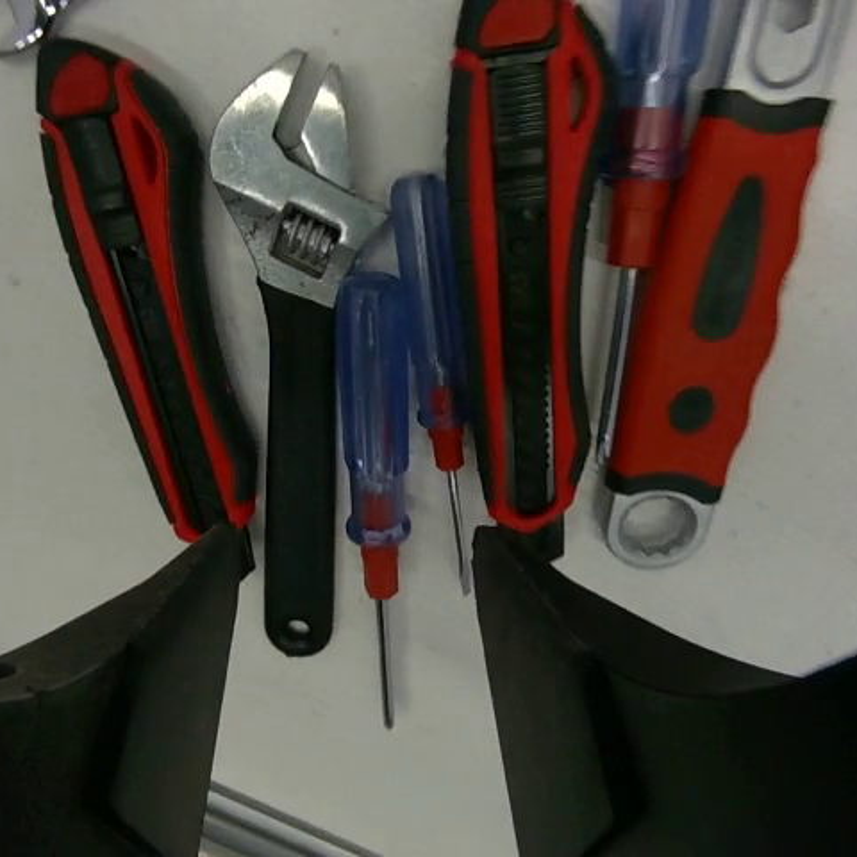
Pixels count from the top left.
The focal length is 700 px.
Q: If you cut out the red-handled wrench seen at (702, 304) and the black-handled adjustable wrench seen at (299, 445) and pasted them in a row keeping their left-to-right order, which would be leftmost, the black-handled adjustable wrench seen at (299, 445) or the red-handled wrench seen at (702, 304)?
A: the black-handled adjustable wrench
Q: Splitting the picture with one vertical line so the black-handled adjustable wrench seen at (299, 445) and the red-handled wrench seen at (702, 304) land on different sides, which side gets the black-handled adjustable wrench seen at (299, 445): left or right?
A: left
